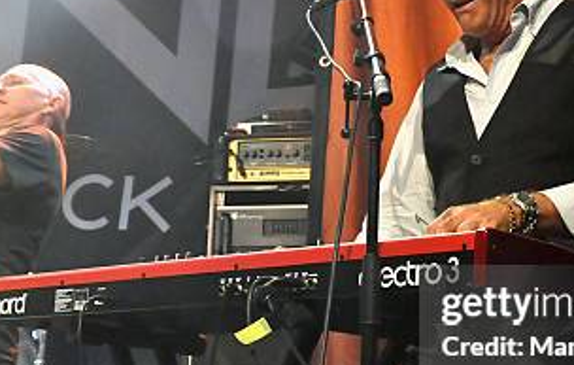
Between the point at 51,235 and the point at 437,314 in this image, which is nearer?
the point at 437,314

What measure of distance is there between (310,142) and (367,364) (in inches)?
78.2

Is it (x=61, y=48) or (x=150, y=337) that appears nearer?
(x=150, y=337)

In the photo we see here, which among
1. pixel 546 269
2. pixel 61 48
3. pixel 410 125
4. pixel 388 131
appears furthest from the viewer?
pixel 61 48

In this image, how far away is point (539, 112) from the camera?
235 cm

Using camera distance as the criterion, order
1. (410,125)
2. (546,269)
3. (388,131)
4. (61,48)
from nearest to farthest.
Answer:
(546,269)
(410,125)
(388,131)
(61,48)

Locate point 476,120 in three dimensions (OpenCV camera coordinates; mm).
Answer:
(382, -125, 2463)

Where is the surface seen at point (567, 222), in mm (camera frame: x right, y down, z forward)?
(496, 70, 2158)

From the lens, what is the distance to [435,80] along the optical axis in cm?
264

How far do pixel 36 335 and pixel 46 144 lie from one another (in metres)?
1.81

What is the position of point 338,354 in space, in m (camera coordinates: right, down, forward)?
(0.16, 0.52, 3.73)

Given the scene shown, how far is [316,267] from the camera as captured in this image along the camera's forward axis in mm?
2197

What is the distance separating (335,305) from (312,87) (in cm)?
279

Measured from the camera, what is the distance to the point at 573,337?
213cm

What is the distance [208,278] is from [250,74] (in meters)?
2.96

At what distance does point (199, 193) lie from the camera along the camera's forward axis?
5256 mm

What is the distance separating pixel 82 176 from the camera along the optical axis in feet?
17.0

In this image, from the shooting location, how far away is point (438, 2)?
3.82 m

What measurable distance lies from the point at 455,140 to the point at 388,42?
1.38 m

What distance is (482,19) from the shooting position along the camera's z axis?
8.34 feet

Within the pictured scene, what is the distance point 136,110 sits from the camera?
5.24 meters

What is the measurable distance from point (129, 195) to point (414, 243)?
130 inches
